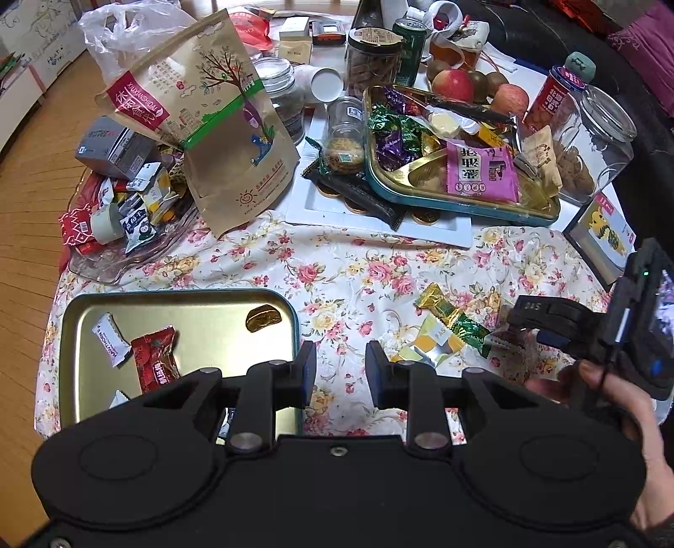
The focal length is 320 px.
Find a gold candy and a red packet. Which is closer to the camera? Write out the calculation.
Gold candy: at (263, 316), depth: about 32.0 cm
Red packet: at (155, 362), depth: about 26.6 cm
Depths: 26.6 < 32.0
Answer: red packet
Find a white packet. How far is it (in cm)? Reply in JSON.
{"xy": [110, 339], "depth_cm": 28.6}
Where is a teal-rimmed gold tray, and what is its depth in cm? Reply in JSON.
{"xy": [484, 210], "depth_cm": 35.1}
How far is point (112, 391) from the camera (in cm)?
27.6
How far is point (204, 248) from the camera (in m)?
0.338
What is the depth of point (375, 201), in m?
0.352
